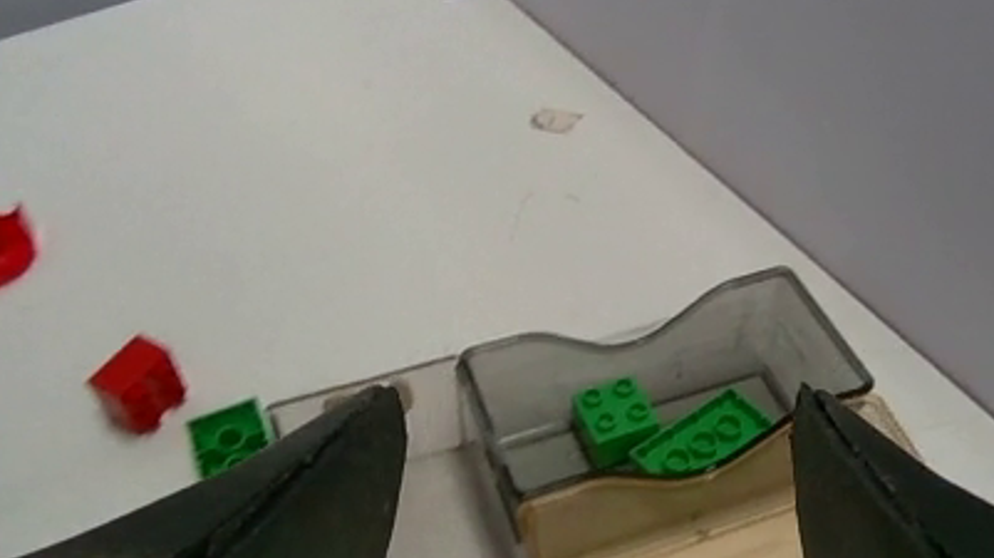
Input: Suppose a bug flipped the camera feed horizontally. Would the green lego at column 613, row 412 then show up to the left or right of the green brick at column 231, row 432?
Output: left
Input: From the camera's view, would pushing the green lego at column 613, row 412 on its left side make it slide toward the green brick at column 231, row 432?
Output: no
